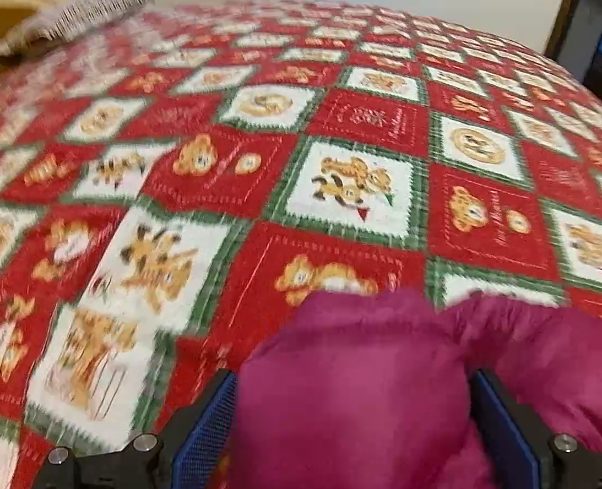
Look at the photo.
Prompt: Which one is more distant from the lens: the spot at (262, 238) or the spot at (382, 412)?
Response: spot at (262, 238)

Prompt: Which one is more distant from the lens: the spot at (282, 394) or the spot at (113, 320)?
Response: spot at (113, 320)

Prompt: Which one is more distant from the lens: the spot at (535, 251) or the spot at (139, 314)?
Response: spot at (535, 251)

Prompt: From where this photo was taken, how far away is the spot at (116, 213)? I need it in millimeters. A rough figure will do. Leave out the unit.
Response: 190

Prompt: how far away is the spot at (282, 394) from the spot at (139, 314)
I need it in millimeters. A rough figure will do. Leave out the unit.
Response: 85

